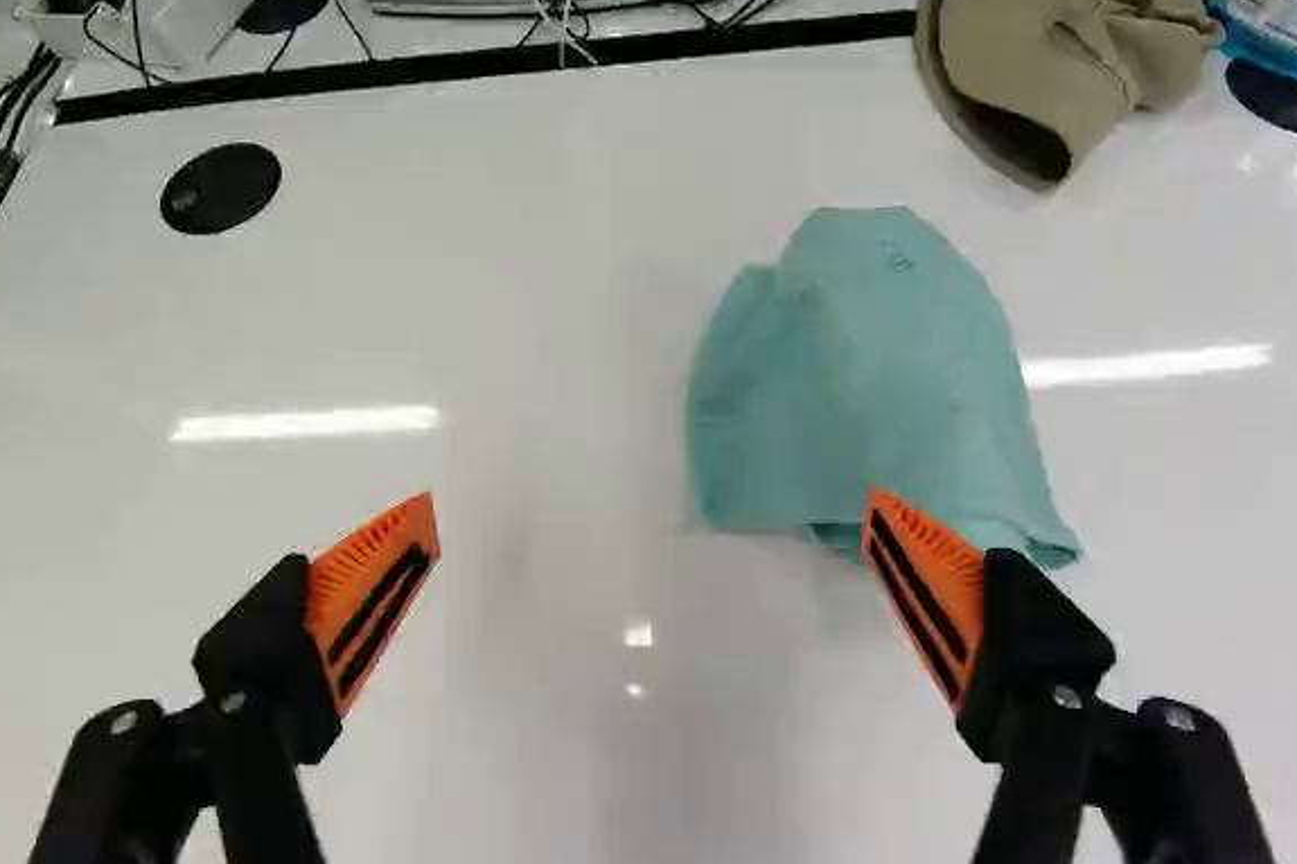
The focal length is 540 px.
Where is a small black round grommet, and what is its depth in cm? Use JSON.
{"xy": [219, 188], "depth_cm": 38.5}
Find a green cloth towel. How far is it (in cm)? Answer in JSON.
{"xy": [871, 377], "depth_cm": 24.7}
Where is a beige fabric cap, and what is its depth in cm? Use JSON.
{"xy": [1074, 7], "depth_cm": 38.3}
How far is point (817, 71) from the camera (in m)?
0.413
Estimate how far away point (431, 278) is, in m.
0.346
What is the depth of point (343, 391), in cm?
31.4
